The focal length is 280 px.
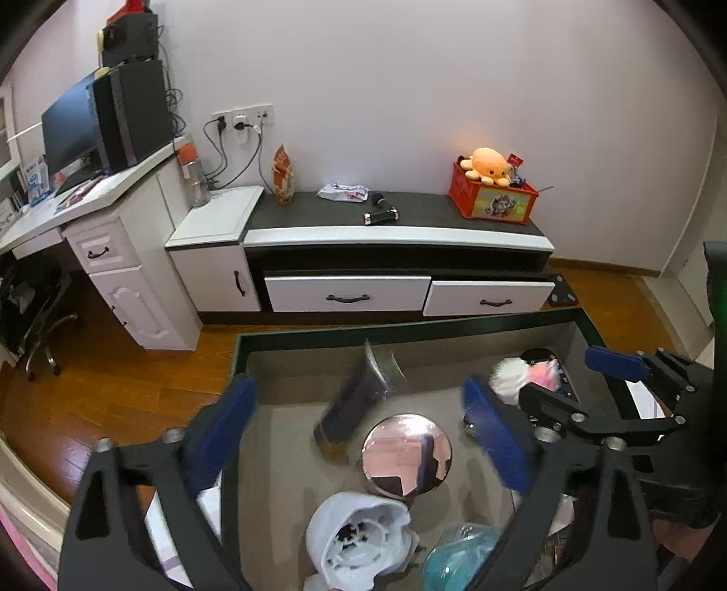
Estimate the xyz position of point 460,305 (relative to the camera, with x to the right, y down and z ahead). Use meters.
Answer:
(0.411, 0.023, 1.059)

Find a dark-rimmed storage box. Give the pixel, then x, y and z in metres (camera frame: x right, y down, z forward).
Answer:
(318, 338), at (-0.024, 0.024, 0.174)

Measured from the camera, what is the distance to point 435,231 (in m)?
0.921

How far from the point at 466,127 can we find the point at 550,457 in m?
1.218

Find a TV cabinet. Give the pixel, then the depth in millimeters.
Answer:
(395, 237), 883 millimeters

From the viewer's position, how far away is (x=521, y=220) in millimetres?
1009

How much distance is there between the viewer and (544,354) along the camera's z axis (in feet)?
0.687

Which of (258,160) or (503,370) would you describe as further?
(258,160)

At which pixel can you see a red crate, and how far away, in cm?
(493,198), 94.0 cm

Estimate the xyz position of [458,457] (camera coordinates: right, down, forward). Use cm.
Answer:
(7.1, 11.1, 16.5)

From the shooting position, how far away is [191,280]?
93.3 cm

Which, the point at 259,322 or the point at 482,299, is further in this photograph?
the point at 259,322

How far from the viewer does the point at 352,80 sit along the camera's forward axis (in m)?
0.791

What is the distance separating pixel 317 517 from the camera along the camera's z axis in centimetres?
12.0

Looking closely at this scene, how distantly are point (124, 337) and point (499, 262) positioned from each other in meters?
1.738

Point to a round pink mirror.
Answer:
[407, 455]

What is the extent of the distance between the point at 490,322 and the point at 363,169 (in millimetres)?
1041

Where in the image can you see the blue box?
[359,400]

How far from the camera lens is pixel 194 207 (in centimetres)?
96.4

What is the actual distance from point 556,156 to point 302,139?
1197 millimetres

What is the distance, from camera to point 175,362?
97.9 cm

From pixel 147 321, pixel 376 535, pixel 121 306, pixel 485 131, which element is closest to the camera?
pixel 376 535

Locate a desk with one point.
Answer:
(91,196)
